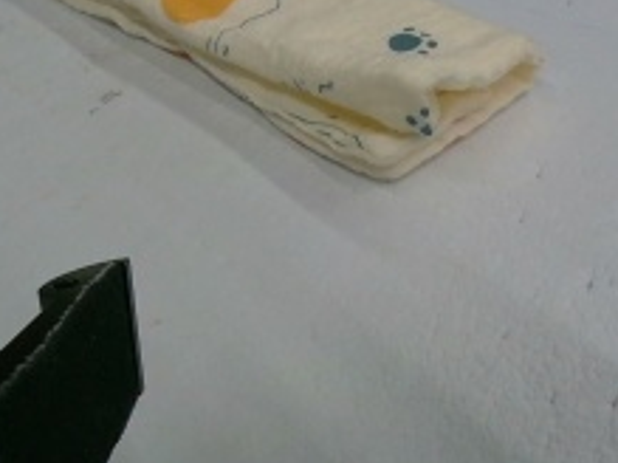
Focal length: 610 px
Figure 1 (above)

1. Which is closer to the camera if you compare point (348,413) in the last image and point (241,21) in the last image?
Point (348,413) in the last image
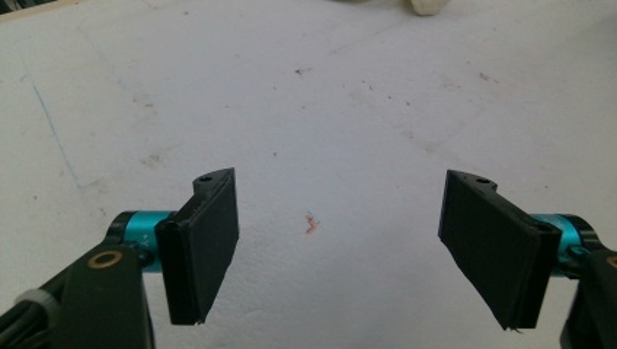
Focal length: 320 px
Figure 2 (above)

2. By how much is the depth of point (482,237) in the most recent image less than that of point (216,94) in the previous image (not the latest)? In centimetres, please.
15.3 centimeters
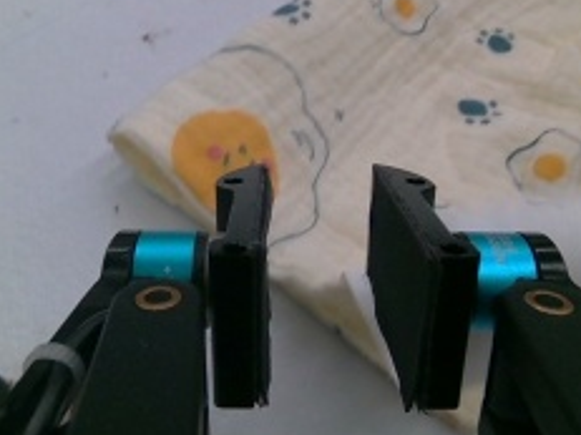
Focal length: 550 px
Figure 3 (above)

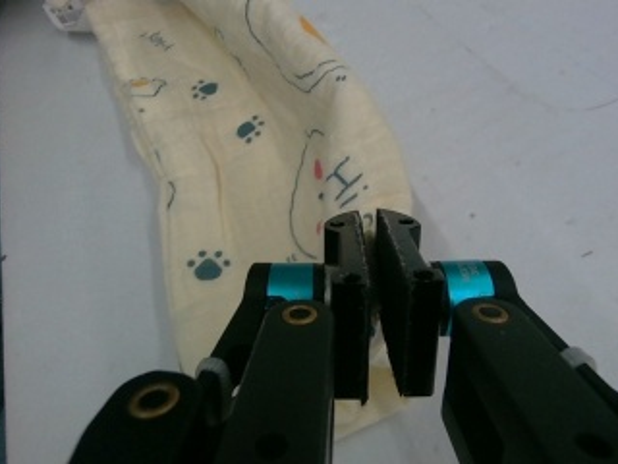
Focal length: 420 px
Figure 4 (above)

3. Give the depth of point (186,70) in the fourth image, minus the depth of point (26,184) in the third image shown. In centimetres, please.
7.2 centimeters
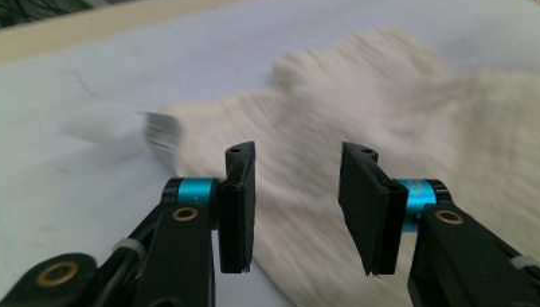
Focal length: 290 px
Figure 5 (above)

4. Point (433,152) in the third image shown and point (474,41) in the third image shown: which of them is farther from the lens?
Point (474,41) in the third image shown
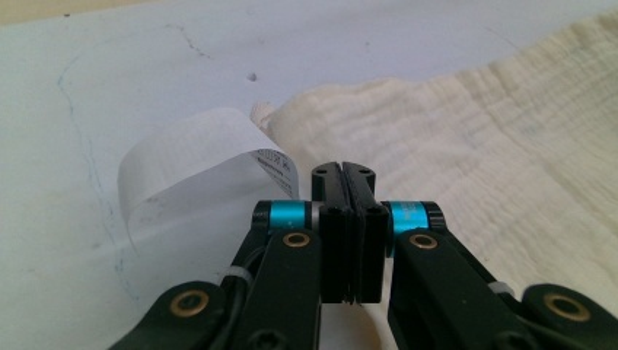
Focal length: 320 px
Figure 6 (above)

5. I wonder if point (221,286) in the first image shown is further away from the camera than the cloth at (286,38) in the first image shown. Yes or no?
No
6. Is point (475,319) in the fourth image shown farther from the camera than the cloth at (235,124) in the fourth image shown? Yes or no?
No
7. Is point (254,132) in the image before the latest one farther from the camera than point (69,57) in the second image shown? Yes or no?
No
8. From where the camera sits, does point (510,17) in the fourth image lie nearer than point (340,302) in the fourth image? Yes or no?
No
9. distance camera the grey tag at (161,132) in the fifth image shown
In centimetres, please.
Around 18.9 centimeters
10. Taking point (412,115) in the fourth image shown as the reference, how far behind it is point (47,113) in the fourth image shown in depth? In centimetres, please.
Around 5.2 centimeters
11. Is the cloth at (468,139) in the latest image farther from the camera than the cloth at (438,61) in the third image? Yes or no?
No
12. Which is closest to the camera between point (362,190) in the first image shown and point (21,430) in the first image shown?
Point (21,430) in the first image shown
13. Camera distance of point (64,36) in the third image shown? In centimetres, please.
Around 22.5 centimeters
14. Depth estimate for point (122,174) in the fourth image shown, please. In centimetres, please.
Around 21.6 centimeters
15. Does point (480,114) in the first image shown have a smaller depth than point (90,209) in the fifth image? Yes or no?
No
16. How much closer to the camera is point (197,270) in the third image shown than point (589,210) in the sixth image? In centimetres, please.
8.2 centimeters
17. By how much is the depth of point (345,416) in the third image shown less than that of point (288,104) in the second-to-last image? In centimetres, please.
7.3 centimeters
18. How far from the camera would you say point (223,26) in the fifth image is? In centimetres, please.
Around 27.7 centimeters
